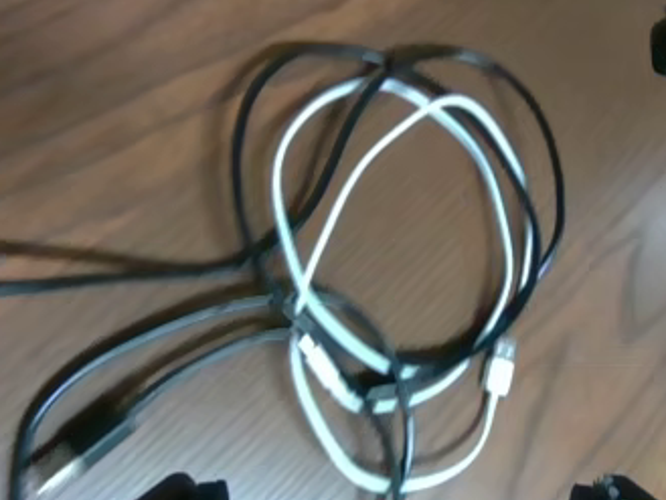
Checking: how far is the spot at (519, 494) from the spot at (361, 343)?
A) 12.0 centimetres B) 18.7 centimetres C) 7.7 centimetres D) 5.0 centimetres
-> A)
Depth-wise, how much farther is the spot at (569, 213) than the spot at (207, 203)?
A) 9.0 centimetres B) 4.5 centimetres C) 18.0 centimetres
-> A)
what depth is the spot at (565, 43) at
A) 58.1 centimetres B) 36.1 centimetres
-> B)
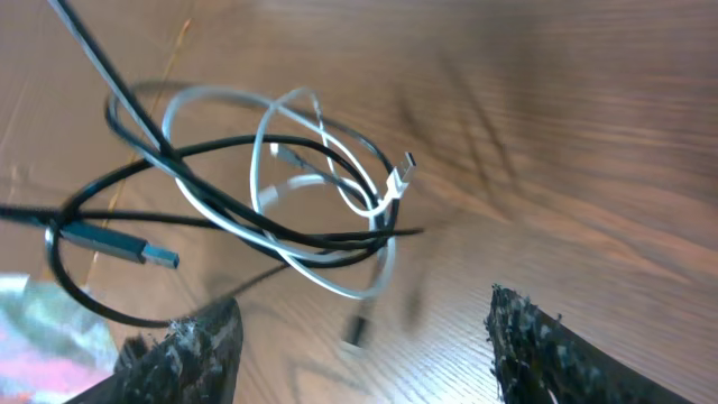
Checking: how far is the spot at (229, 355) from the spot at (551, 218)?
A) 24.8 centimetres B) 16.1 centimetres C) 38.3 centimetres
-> A)
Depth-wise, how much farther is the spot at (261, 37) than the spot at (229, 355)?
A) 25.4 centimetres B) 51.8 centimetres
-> B)
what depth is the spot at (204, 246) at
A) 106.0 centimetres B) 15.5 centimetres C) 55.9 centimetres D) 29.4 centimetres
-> C)
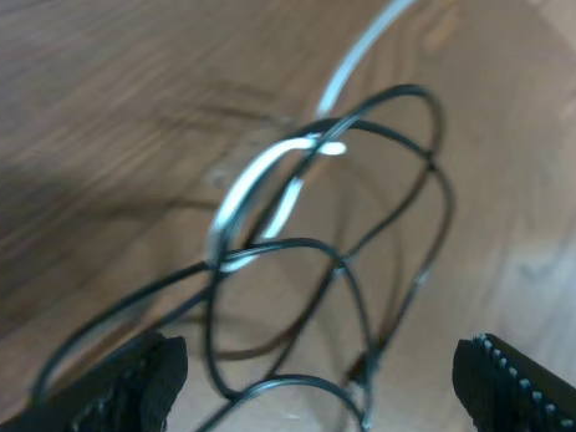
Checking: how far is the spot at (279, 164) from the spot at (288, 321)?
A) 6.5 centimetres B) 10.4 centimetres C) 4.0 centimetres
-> B)
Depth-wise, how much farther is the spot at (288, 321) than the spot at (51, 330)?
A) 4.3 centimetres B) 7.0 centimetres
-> A)
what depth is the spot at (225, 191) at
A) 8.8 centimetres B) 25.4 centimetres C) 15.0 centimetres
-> B)
